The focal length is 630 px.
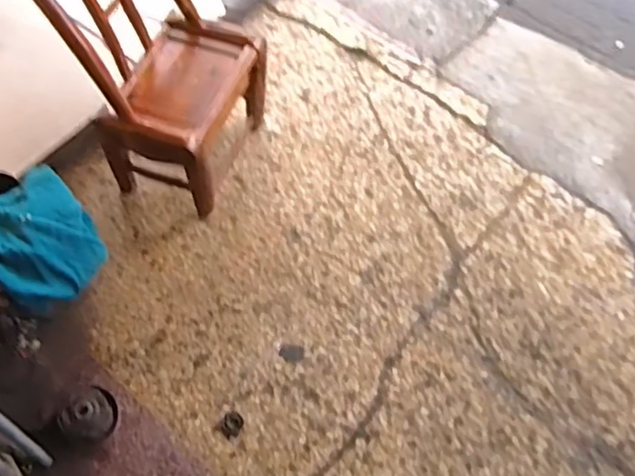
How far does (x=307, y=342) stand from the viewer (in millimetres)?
1589

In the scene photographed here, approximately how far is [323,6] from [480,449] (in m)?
1.517

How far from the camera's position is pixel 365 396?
154.8 centimetres

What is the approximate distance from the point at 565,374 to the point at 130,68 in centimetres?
133.3

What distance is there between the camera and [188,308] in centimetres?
159.3

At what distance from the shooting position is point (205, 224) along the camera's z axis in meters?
1.707

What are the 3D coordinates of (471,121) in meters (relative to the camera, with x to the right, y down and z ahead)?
(0.459, -0.358, 2.034)

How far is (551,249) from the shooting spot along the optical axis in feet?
6.027

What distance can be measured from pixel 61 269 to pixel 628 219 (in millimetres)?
1561

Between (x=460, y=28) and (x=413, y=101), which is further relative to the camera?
(x=460, y=28)

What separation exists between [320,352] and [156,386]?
417 mm

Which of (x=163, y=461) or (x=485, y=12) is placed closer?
(x=163, y=461)

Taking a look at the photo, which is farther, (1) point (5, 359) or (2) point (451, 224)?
(2) point (451, 224)

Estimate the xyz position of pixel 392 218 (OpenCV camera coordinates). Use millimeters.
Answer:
(201, -54, 1823)

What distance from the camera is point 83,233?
1.381 m

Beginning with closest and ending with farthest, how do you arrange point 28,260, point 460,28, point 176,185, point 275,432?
1. point 28,260
2. point 275,432
3. point 176,185
4. point 460,28

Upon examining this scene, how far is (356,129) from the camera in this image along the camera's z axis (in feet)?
6.419

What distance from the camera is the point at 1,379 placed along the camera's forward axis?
1455 millimetres

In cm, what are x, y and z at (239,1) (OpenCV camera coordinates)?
(-26.7, -77.6, 207.3)

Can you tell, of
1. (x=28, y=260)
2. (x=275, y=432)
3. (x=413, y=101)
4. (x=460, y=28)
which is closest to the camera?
(x=28, y=260)

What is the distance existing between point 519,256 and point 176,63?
1.076 meters

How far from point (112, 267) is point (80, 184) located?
272 millimetres

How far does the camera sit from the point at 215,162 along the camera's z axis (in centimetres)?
179.7
